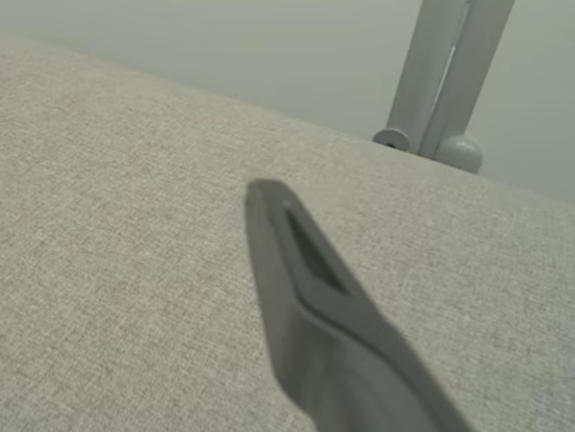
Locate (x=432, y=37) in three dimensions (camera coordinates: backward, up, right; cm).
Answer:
(-66.1, 15.9, 12.4)

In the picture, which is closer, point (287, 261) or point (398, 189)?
point (287, 261)

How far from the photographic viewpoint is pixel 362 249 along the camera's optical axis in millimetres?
325

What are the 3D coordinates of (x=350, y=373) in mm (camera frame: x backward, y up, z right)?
(-84, -17, 6)

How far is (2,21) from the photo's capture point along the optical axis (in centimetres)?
76.8

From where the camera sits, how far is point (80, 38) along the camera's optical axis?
75.3 cm

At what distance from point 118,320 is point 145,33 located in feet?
1.754

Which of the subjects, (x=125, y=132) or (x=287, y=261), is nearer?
(x=287, y=261)

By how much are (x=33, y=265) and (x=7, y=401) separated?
0.217 ft

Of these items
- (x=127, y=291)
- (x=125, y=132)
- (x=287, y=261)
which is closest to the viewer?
(x=287, y=261)

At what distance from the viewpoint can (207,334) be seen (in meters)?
0.264

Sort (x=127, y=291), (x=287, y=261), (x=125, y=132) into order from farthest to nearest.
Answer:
(x=125, y=132) → (x=127, y=291) → (x=287, y=261)

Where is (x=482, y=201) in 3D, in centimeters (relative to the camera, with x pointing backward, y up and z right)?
(-38.4, 0.8, 9.2)

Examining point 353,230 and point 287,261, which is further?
point 353,230

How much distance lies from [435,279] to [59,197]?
0.165 metres

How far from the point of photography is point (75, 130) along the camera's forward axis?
361 mm

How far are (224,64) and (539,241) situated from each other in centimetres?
43.6

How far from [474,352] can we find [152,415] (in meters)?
0.122

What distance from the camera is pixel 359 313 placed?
9.0 cm

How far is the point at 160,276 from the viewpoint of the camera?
282 mm

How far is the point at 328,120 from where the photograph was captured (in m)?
0.729

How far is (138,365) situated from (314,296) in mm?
169

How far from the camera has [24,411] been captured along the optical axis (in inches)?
8.63
